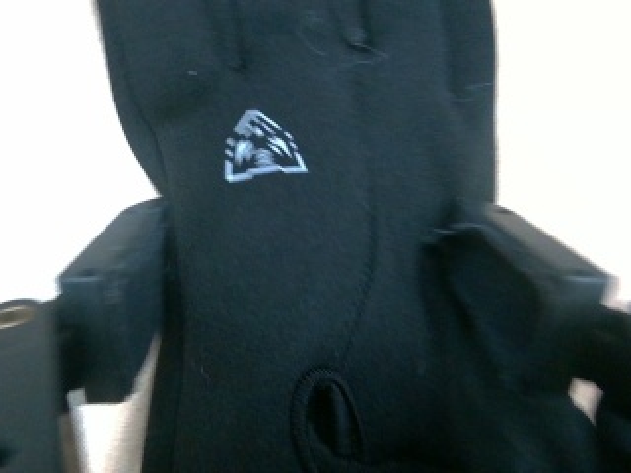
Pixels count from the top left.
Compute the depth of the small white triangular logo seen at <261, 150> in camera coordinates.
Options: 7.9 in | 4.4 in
4.4 in
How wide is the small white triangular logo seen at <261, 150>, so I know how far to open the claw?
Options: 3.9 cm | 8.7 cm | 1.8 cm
1.8 cm
